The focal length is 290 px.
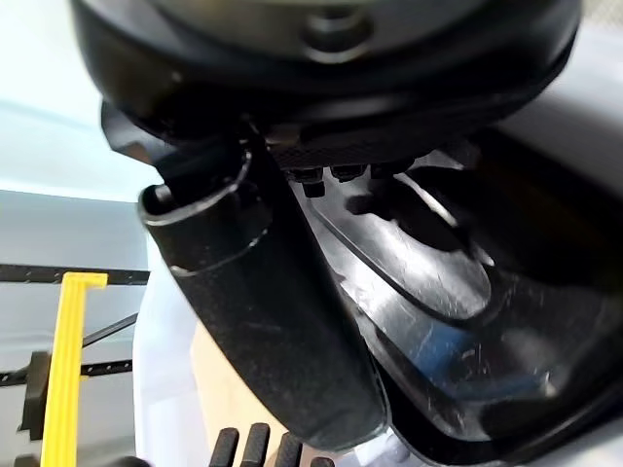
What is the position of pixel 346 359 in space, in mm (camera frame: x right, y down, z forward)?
(10, 32, 80)

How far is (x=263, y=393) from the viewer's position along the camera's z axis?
0.08 m

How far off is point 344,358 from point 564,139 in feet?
0.45

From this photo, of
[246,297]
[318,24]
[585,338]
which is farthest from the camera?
[585,338]

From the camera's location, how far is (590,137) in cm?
12.3

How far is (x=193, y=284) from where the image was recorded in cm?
6.4

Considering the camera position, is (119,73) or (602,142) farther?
(602,142)

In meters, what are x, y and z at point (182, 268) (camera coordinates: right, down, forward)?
(-0.027, 0.006, 0.062)

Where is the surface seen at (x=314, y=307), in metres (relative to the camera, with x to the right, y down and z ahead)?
(0.001, 0.016, 0.071)

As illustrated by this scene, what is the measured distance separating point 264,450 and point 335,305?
0.542 feet

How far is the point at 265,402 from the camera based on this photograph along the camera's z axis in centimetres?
8.2

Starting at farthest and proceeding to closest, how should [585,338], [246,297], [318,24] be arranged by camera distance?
[585,338]
[246,297]
[318,24]

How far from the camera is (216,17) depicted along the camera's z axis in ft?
0.14

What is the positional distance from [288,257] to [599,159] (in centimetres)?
14.4

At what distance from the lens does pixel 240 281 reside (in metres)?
0.06

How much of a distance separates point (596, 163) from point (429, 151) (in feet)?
0.31

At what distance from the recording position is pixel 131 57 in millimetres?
45

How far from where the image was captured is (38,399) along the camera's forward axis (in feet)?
1.79

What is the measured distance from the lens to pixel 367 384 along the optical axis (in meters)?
0.09

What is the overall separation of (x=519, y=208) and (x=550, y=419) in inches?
3.75

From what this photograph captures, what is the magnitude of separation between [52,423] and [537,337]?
755 mm

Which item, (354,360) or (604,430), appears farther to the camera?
(604,430)

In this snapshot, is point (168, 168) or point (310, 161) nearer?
point (168, 168)
